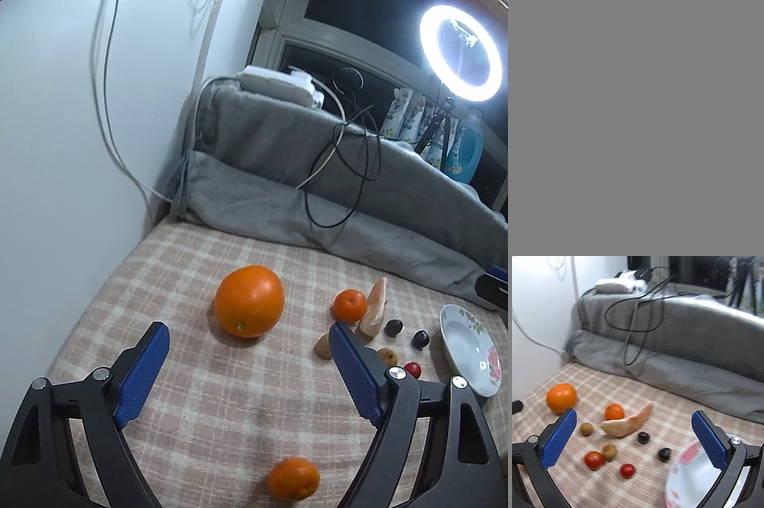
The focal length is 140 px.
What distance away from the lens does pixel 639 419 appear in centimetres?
24.4

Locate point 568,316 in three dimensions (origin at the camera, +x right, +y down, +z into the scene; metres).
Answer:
(-0.229, -0.210, 0.379)

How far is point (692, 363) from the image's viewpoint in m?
0.30

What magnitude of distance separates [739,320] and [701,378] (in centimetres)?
15.2

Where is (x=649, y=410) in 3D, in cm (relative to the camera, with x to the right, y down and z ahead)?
(2.2, 5.3, 25.8)

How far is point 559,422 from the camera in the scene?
82mm

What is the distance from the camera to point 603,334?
1.325 ft

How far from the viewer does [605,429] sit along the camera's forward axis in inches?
8.68

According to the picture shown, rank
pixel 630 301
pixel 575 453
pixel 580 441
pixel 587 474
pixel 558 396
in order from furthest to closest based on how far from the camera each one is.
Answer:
pixel 630 301, pixel 558 396, pixel 580 441, pixel 575 453, pixel 587 474

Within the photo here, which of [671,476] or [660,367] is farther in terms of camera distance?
[660,367]

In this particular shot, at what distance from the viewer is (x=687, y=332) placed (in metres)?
0.28

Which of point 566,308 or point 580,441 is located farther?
point 566,308

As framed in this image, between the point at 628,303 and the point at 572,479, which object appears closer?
the point at 572,479

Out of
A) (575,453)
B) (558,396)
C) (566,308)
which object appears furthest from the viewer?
(566,308)

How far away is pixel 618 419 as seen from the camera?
9.76 inches

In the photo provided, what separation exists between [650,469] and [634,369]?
233 millimetres

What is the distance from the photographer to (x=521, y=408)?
0.15 m

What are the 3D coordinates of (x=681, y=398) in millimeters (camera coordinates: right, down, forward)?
(100, 39, 312)

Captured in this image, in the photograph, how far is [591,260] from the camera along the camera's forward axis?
0.33 m

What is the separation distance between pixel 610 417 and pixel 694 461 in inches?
6.57

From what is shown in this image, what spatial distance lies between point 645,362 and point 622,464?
226 mm

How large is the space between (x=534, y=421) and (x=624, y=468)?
0.744 ft

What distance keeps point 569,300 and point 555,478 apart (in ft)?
1.56
